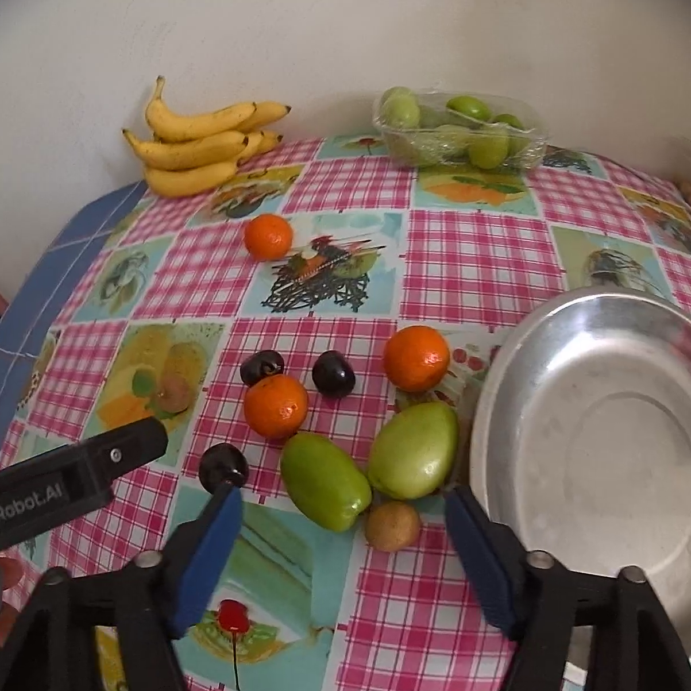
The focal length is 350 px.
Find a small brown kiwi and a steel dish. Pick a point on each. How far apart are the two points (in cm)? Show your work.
Small brown kiwi: at (392, 525), depth ≈ 15.0 cm
Steel dish: at (621, 450), depth ≈ 15.8 cm
Gap in the image plane ≈ 14.5 cm
Depth gap = 15.8 - 15.0 = 0.8 cm
Total distance = √(gap in the image plane² + depth gap²) = √(14.5² + 0.8²) = 14.5 cm
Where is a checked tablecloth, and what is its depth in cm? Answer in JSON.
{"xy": [478, 258], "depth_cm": 23.8}
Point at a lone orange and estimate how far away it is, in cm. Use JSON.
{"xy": [267, 236], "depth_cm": 25.4}
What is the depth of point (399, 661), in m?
0.136
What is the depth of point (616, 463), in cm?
15.6
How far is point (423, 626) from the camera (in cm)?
14.4
